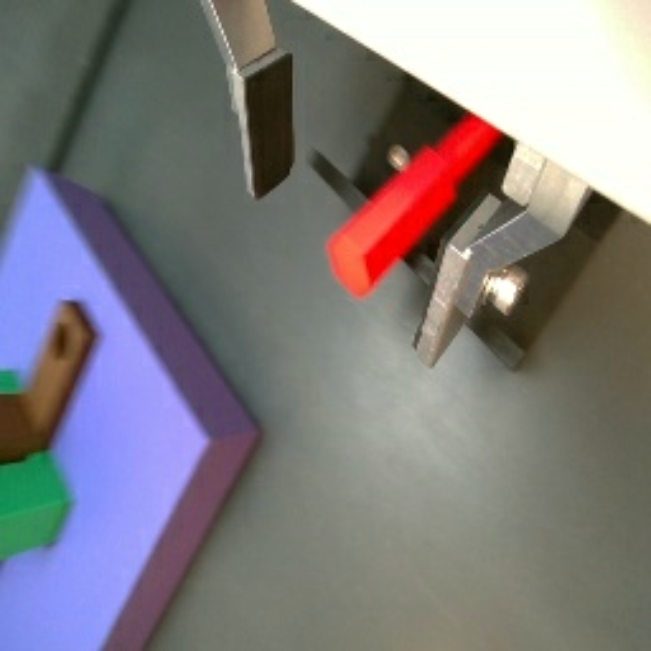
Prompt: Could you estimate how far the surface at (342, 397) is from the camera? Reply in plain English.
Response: Along the camera's viewing axis, the surface at (342, 397) is 23.6 centimetres out.

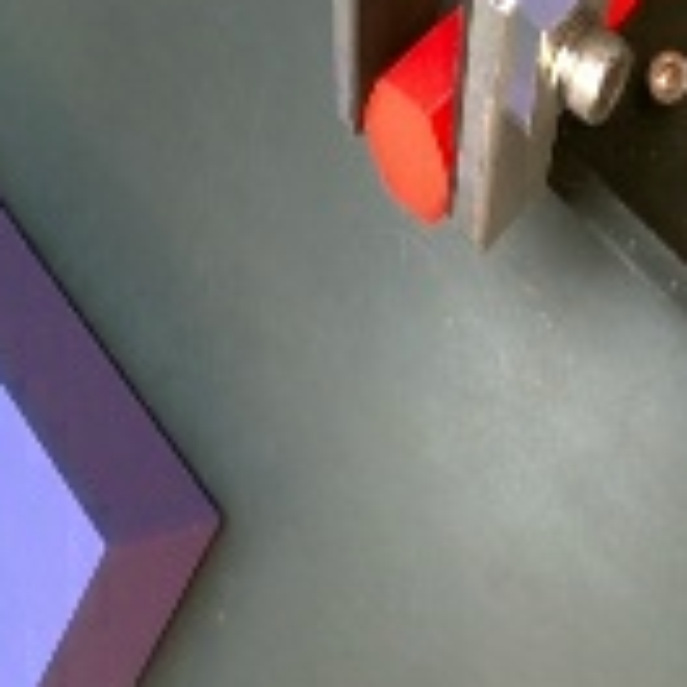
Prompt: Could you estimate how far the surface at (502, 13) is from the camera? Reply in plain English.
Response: Along the camera's viewing axis, the surface at (502, 13) is 11.6 centimetres out.

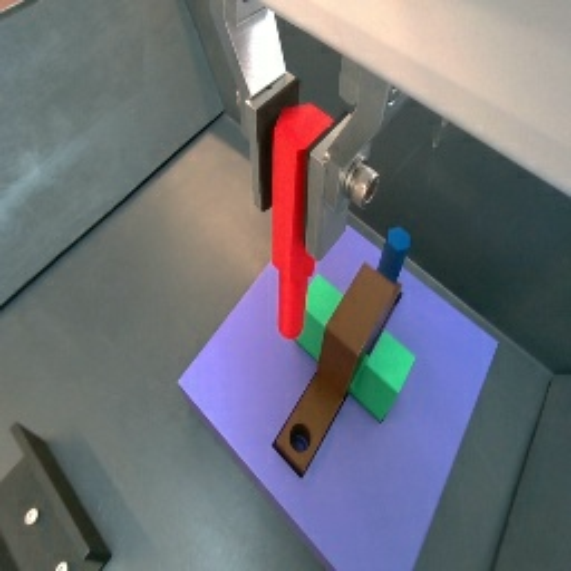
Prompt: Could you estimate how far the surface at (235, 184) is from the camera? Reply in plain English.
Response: Along the camera's viewing axis, the surface at (235, 184) is 51.2 centimetres out.

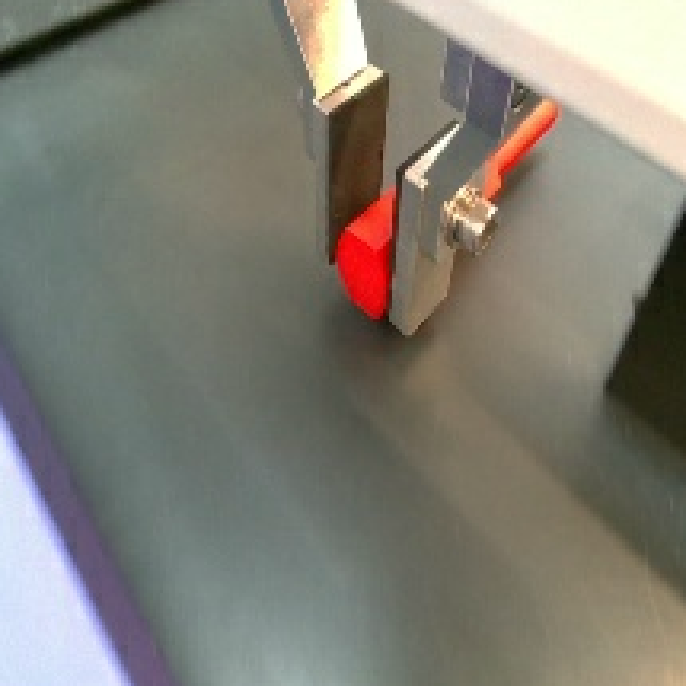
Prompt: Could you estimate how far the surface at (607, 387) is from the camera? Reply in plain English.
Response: Along the camera's viewing axis, the surface at (607, 387) is 13.7 centimetres out.

